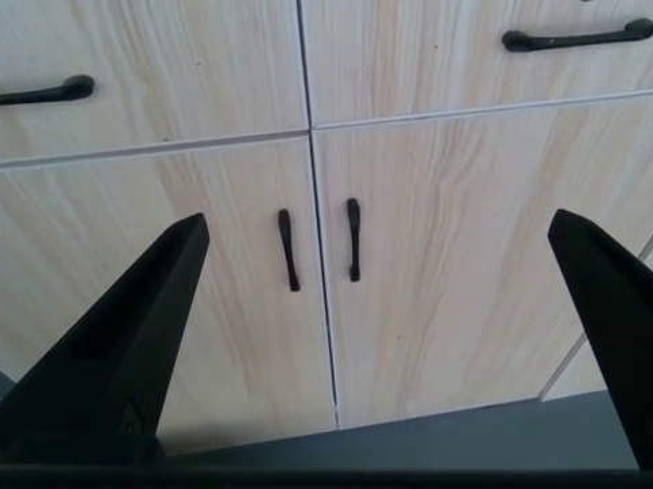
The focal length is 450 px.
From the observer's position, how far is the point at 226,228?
480 mm

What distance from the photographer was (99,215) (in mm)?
457

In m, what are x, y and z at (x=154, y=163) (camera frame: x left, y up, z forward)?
(0.159, 0.075, 0.416)

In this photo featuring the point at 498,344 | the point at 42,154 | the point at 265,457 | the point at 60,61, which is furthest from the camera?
the point at 265,457

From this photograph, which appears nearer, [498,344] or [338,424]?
[498,344]

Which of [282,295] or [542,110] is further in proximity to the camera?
[282,295]

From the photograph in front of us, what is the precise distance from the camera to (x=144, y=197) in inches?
17.60

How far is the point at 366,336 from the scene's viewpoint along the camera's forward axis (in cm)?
64.1

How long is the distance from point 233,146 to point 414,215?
0.196 meters

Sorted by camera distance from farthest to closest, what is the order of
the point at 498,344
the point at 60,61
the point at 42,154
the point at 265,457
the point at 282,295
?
the point at 265,457, the point at 498,344, the point at 282,295, the point at 42,154, the point at 60,61

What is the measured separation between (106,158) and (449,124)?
30.8cm

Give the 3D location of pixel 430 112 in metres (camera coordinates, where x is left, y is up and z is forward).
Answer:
(-0.091, 0.116, 0.381)

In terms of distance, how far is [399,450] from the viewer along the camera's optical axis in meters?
0.864

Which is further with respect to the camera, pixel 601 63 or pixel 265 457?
pixel 265 457

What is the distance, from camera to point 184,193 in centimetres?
44.8

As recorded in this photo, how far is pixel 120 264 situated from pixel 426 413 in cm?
66.0

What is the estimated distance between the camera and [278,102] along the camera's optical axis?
15.07 inches

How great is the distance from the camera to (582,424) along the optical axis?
34.00 inches

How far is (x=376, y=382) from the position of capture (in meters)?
0.763

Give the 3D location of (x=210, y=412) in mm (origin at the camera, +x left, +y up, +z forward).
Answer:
(206, -300, 795)

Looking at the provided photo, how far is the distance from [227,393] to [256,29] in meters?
0.588

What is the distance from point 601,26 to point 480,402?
2.465 ft

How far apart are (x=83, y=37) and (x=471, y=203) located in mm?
370
